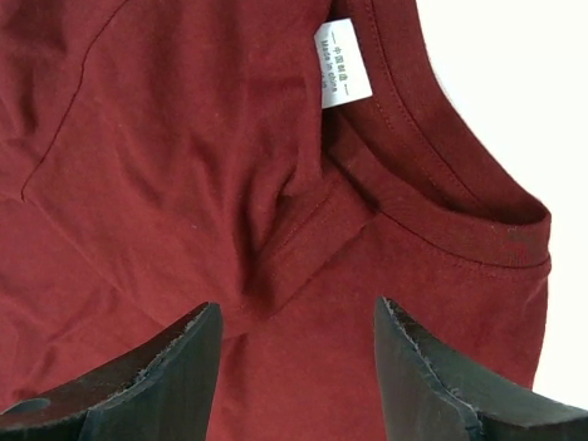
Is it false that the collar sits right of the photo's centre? no
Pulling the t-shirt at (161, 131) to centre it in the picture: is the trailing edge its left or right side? left
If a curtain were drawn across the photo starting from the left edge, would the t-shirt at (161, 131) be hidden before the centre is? yes
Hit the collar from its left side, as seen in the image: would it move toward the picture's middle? no
